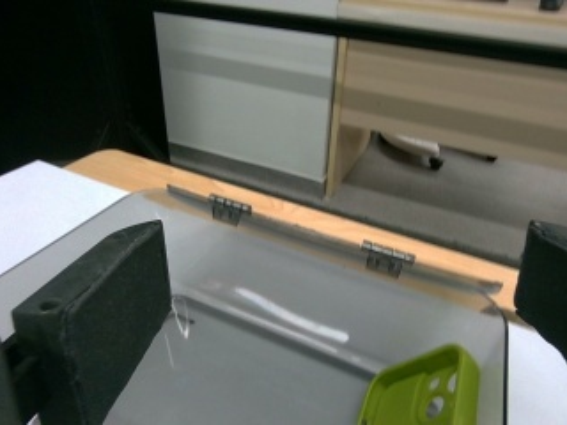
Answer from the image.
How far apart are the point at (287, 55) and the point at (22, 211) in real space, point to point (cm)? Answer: 109.8 cm.
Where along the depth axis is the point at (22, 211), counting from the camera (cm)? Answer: 40.4 cm.
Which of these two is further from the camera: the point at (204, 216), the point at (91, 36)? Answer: The point at (91, 36).
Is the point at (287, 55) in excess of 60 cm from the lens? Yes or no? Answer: Yes.
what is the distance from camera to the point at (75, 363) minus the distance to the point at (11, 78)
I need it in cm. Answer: -112.1 cm.
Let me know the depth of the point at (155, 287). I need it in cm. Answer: 8.9 cm.
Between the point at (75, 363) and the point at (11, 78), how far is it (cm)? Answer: 142.5 cm.
